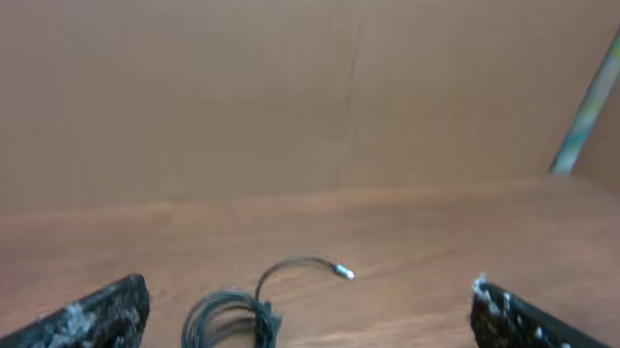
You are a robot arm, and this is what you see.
**From this vantage point, how far off is the brown cardboard wall at x=293, y=84?**
0.640 m

**What is the depth value of the pale green strip at x=598, y=84?**
0.840 m

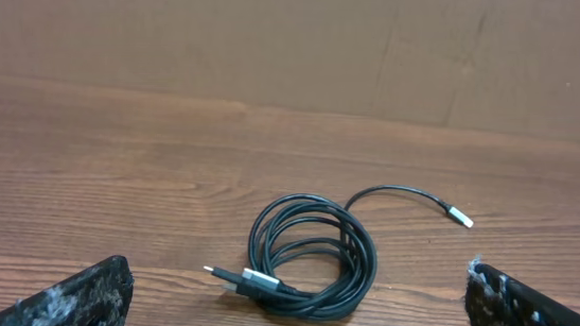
**From this vantage point, how far off is the brown cardboard wall at x=303, y=37?**
0.541 m

**What is the depth value of the coil at x=312, y=256?**
0.323 m

